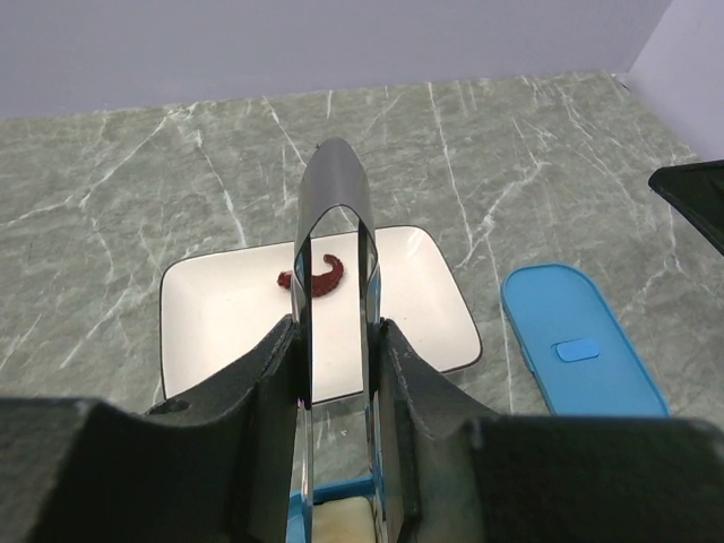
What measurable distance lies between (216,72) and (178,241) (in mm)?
247

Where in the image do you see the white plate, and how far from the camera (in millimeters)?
(215, 318), 376 millimeters

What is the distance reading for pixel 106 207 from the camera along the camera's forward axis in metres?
0.447

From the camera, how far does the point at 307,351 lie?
0.443ft

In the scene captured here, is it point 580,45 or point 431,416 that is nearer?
point 431,416

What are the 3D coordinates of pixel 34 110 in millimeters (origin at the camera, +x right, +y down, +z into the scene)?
(-382, -192, 513)

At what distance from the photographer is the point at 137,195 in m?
0.460

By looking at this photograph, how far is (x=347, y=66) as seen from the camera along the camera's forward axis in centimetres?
59.4

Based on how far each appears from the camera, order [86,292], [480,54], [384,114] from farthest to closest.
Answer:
1. [480,54]
2. [384,114]
3. [86,292]

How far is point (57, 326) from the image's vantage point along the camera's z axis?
367 mm

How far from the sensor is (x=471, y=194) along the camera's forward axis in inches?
20.38

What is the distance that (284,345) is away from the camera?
4.42 inches

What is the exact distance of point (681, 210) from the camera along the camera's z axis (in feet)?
0.894

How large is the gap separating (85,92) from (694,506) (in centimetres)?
64.0

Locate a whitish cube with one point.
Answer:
(341, 528)

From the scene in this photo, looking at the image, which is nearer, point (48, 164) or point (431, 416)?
point (431, 416)

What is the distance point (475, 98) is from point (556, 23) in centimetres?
16.4

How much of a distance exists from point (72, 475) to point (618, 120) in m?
0.773

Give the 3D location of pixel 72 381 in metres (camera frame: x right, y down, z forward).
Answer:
(-0.225, 0.084, 0.343)
